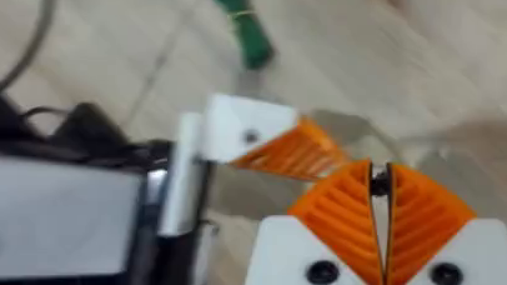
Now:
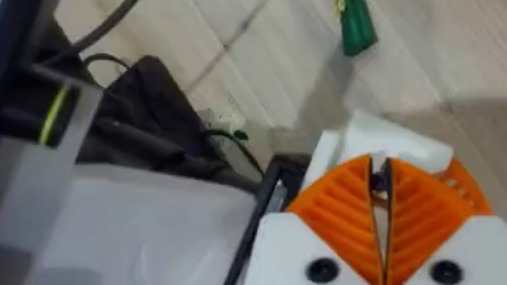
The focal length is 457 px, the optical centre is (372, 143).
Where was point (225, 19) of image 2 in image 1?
[143, 58]
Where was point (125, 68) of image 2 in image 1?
[65, 116]
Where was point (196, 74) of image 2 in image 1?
[128, 110]
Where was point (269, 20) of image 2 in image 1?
[180, 52]
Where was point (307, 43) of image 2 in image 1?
[216, 65]
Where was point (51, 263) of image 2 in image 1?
out of view
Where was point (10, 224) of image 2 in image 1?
out of view
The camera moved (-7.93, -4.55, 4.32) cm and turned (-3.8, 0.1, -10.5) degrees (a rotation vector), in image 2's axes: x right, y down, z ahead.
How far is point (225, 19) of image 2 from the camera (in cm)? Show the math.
Same point in image 1: (143, 58)
Lens distortion: small
Corrected for the turn = (143, 58) rotated by (3.8, -0.1, 10.5) degrees = (160, -15)
Parallax in x = 160 - 225 = -65 px
Pixels from centre = 160 - 372 = -212 px
Depth = (focal length * move right - pixels from centre * move ahead) / parallax = (457 * (-7.93) - (-212) * 4.32) / (-65) = (-3624.01 - (-915.84)) / (-65) = -2708.17 / (-65) = 41.7 cm
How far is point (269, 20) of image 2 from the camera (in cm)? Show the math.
Same point in image 1: (180, 52)
Lens distortion: small
Corrected for the turn = (180, 52) rotated by (3.8, -0.1, 10.5) degrees = (199, -14)
Parallax in x = 199 - 269 = -70 px
Pixels from centre = 199 - 372 = -173 px
Depth = (focal length * move right - pixels from centre * move ahead) / parallax = (457 * (-7.93) - (-173) * 4.32) / (-70) = (-3624.01 - (-747.36)) / (-70) = -2876.65 / (-70) = 41.1 cm
